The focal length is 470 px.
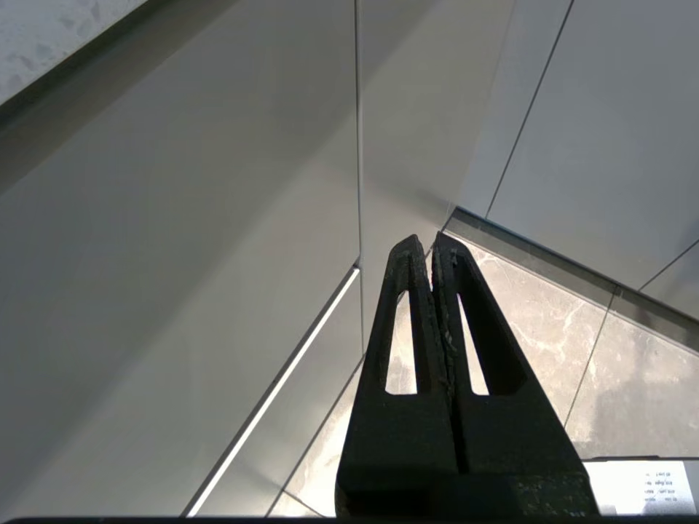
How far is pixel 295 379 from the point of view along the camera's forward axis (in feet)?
1.685

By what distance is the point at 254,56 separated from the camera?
0.723 ft

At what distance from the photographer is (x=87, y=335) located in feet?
0.703

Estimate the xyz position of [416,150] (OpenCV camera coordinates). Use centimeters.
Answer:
(7.2, -12.0, 50.4)

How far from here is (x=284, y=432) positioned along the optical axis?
1.959 feet

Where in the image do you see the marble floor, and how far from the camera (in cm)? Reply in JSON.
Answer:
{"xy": [649, 393], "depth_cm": 85.6}

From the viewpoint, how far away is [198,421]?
357 mm

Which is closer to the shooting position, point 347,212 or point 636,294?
point 347,212

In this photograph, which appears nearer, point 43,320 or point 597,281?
point 43,320

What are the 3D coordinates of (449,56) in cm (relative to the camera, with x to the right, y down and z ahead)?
(9.6, -19.7, 44.8)

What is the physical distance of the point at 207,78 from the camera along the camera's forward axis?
0.203m

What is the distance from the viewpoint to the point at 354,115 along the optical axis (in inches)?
13.26

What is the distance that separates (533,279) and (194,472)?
2.522 feet

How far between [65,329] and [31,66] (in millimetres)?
116

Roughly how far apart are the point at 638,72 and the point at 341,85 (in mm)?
453

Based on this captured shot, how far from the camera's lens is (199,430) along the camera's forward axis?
0.365 m

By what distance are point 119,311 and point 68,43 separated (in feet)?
0.421

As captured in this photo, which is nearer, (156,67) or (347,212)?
(156,67)
